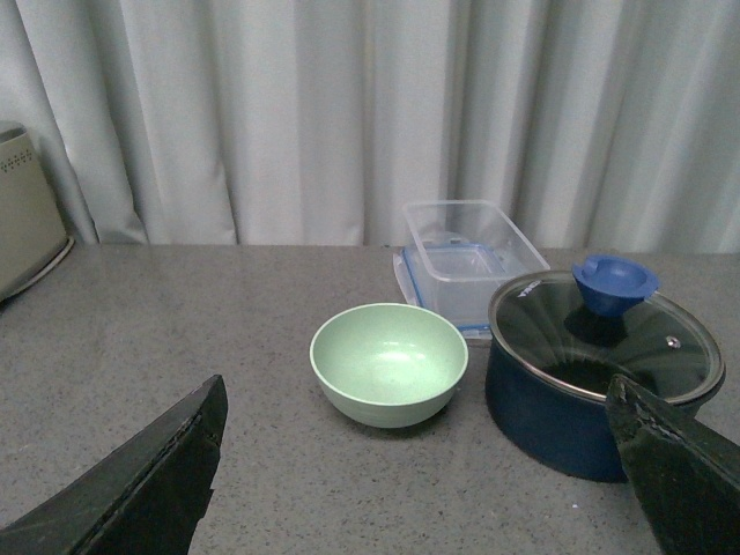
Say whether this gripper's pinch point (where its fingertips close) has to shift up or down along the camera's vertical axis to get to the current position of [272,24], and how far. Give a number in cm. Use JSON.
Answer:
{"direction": "up", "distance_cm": 33.0}

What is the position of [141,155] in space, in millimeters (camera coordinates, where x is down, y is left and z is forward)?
(-180, 323, 645)

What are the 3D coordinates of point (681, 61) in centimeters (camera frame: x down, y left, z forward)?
(-28.2, -39.5, 58.0)

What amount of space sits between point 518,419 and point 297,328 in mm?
262

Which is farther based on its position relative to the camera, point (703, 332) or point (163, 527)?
point (703, 332)

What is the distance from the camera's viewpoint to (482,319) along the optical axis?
0.507 metres

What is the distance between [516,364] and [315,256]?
1.328 feet

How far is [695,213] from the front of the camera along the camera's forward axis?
69.5 cm

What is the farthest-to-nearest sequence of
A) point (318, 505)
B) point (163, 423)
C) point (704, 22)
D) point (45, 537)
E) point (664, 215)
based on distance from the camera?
point (664, 215), point (704, 22), point (318, 505), point (163, 423), point (45, 537)

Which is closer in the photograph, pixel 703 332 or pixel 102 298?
pixel 703 332

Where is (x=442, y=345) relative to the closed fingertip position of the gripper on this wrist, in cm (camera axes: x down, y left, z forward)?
(3.6, -6.0, 33.5)

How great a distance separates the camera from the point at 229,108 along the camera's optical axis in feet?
2.013

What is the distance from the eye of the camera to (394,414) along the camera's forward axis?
356mm

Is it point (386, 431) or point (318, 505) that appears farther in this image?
point (386, 431)

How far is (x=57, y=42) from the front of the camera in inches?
20.99

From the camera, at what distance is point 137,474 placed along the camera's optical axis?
71mm

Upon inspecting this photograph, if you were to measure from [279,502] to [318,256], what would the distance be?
1.311ft

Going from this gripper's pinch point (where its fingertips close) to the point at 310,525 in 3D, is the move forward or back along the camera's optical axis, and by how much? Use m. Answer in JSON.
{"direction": "forward", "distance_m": 0.223}

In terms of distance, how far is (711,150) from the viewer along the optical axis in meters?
0.645

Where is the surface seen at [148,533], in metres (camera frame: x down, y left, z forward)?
(0.040, 0.035, 0.073)

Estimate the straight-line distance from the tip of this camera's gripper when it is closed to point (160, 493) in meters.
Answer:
0.051

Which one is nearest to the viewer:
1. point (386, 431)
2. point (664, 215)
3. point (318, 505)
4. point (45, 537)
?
point (45, 537)

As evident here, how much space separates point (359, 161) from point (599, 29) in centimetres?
33.7

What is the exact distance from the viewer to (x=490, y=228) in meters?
0.683

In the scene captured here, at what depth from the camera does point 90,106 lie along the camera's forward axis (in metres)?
0.583

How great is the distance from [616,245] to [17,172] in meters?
0.859

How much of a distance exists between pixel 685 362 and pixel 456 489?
193 mm
